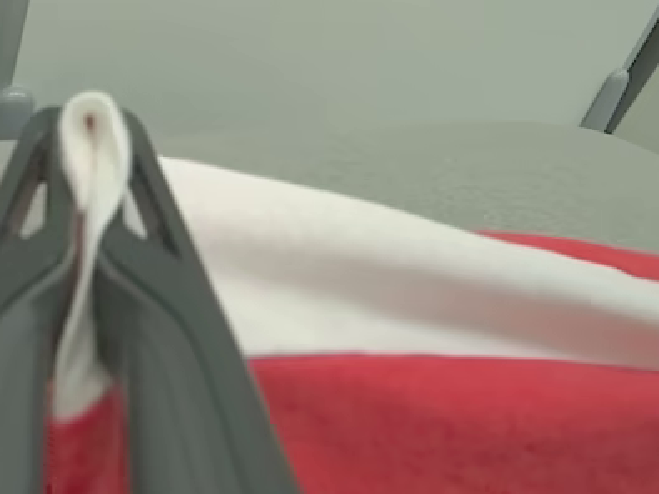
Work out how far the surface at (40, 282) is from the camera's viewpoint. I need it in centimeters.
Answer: 7.3 cm
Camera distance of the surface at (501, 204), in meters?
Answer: 0.519 m
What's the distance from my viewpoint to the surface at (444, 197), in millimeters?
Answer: 499 mm
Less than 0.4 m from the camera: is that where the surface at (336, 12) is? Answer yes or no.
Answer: no
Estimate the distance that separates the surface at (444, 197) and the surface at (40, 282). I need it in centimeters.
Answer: 43.7 cm
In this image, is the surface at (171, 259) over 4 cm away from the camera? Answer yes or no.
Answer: yes
